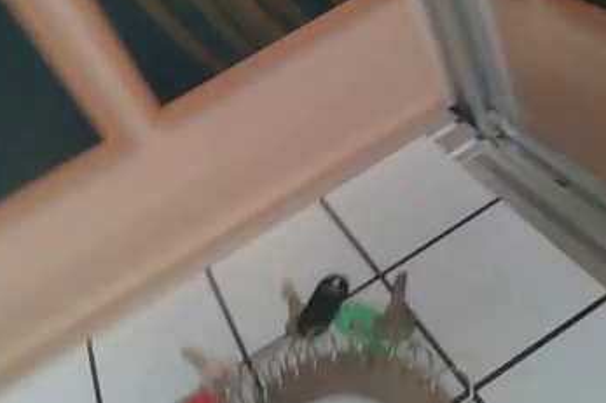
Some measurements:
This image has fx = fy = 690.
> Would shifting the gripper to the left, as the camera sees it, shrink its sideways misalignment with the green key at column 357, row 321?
no
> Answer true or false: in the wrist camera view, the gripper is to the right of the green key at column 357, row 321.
false
